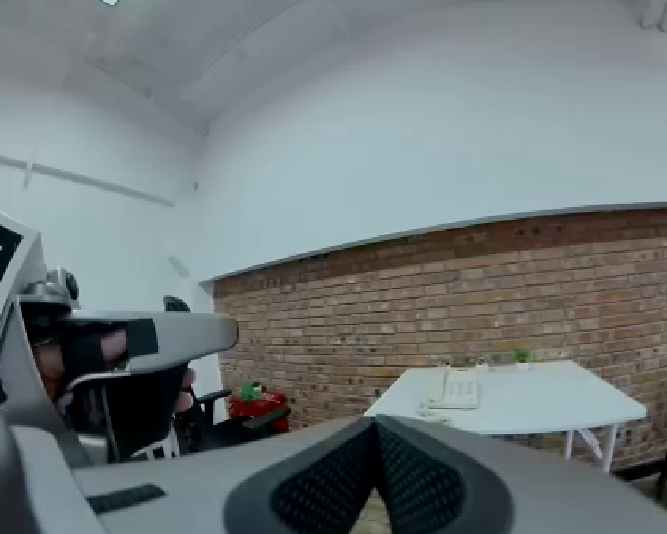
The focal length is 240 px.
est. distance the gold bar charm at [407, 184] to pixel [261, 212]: not found
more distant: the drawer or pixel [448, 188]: not visible
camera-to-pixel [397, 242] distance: 1.218 meters
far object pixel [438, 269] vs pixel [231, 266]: pixel [231, 266]
